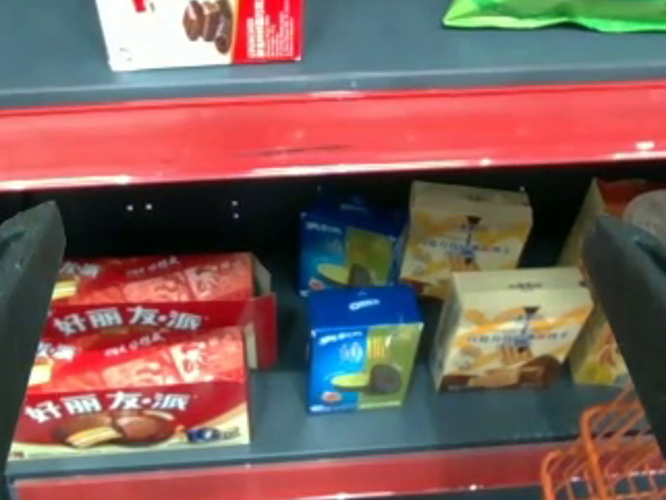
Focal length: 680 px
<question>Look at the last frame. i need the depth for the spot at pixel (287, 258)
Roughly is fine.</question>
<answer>75 cm</answer>
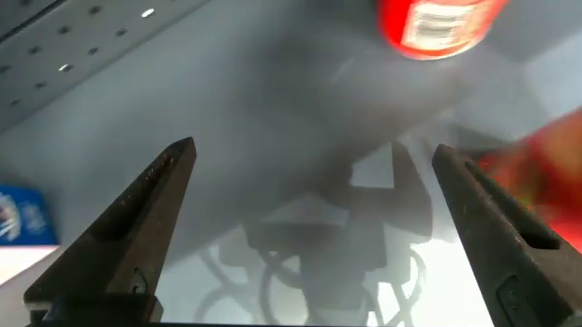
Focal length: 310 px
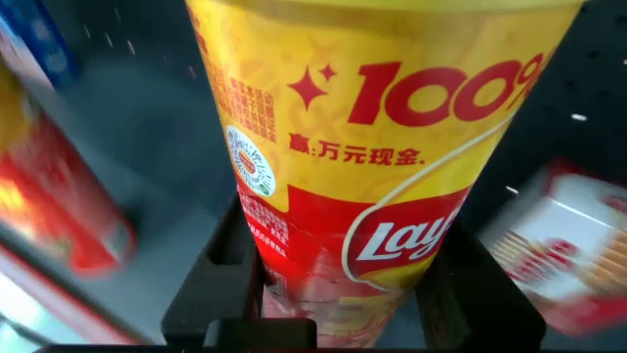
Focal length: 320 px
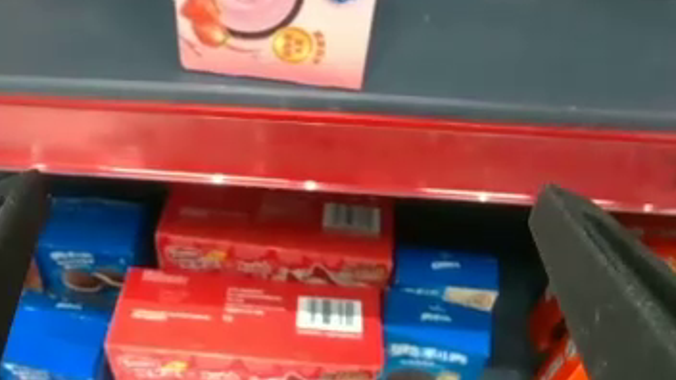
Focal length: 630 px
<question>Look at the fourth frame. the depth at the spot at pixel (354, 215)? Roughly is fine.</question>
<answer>65 cm</answer>
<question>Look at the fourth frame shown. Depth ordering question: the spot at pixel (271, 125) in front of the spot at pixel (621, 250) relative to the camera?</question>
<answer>no</answer>
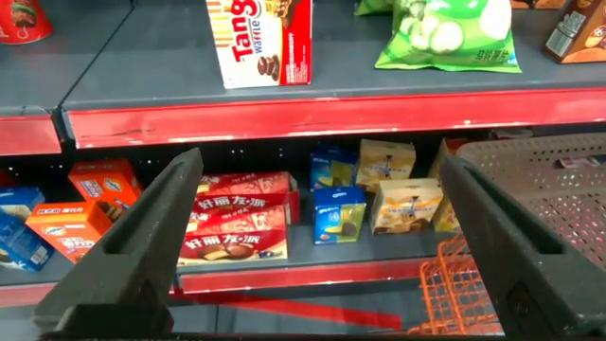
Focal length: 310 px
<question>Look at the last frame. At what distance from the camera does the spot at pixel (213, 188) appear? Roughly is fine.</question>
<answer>60 cm</answer>
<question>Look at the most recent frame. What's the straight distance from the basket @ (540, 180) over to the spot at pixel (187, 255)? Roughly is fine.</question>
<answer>57 cm</answer>
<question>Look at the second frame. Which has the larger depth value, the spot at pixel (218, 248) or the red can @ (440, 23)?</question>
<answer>the spot at pixel (218, 248)</answer>
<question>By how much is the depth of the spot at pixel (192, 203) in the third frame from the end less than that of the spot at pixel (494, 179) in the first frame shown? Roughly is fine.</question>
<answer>34 cm</answer>
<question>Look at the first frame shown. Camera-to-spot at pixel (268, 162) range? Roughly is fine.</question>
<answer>31 cm</answer>
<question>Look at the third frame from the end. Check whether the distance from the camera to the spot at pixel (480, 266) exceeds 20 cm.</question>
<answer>no</answer>
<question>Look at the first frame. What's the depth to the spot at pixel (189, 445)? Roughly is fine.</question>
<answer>59 cm</answer>
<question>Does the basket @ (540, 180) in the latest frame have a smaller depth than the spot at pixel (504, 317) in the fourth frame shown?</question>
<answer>yes</answer>
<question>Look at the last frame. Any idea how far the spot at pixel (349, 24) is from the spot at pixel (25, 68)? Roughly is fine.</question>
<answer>40 cm</answer>
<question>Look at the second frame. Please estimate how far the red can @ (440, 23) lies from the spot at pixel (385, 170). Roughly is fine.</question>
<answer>8 cm</answer>
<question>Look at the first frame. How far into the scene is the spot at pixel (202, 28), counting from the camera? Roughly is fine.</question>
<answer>30 cm</answer>
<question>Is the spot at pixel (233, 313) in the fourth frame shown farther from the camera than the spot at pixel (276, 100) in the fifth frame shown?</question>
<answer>yes</answer>
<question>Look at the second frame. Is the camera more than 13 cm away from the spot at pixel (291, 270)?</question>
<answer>yes</answer>
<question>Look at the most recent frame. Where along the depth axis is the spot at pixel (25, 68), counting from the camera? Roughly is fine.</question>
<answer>36 cm</answer>
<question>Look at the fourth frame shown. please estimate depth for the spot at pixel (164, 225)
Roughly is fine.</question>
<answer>62 cm</answer>
